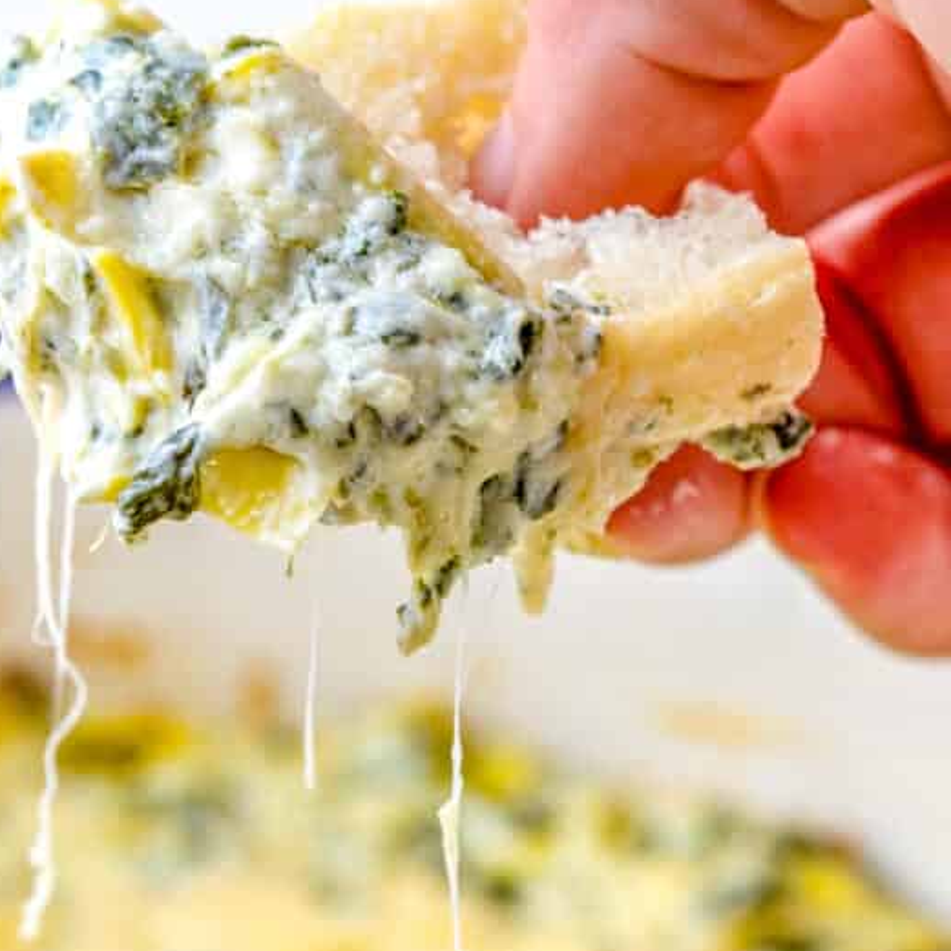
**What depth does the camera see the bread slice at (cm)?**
approx. 25.1 cm

